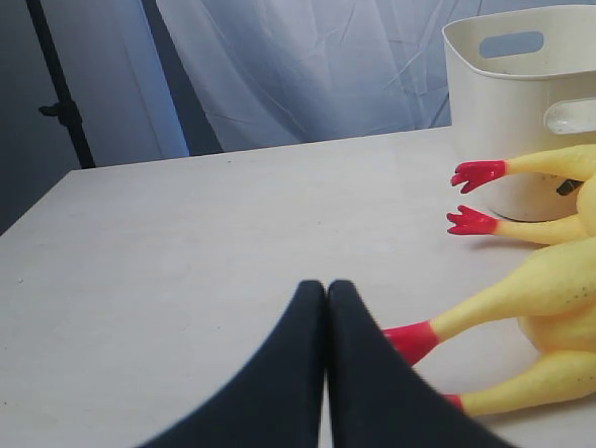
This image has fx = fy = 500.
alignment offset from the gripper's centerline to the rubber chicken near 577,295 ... 139 millimetres to the right, 84 millimetres down
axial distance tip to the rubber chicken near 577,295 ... 137 millimetres
